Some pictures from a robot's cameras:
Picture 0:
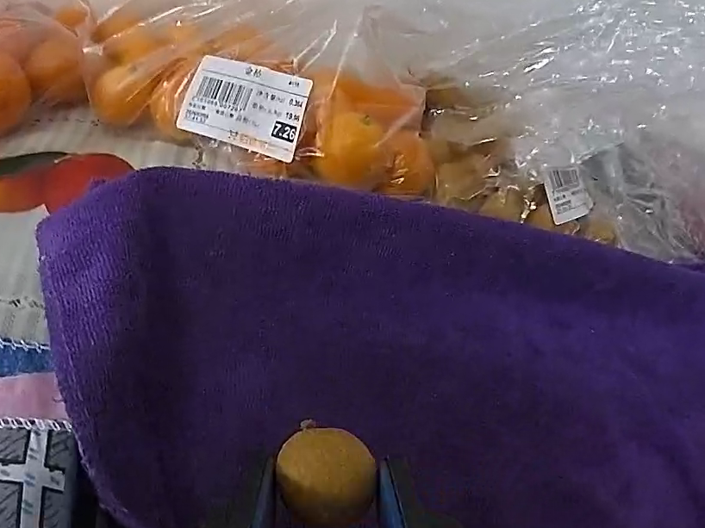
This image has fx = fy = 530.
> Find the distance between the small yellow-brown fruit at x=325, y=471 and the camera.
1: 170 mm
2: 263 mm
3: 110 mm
3
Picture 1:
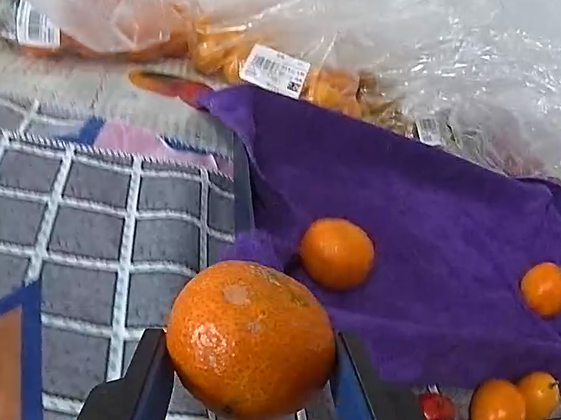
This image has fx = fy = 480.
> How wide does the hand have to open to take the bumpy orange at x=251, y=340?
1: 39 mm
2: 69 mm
1
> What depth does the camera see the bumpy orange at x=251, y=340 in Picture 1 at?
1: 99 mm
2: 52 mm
1
